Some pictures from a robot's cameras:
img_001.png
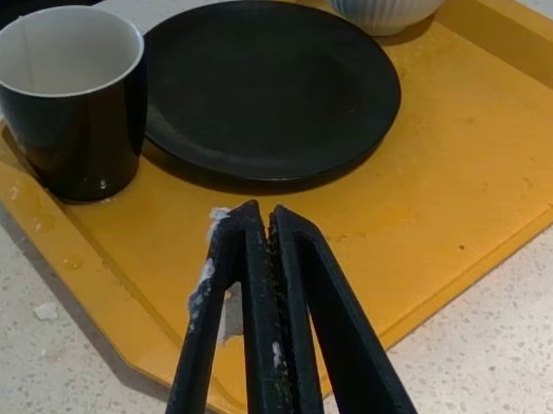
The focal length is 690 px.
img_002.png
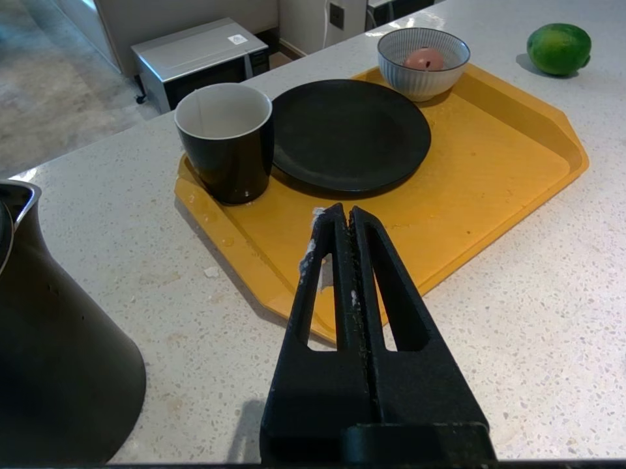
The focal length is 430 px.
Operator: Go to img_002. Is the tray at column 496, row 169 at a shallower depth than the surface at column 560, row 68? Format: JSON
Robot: {"result": true}
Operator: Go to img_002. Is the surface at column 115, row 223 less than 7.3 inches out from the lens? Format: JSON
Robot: {"result": false}
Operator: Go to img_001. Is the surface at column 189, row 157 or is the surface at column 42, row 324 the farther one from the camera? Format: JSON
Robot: {"result": "surface at column 189, row 157"}
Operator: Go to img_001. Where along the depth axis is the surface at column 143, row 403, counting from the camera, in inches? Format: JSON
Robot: {"result_in": 13.9}
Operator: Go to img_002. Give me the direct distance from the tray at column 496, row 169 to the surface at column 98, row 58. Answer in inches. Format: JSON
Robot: {"result_in": 93.3}
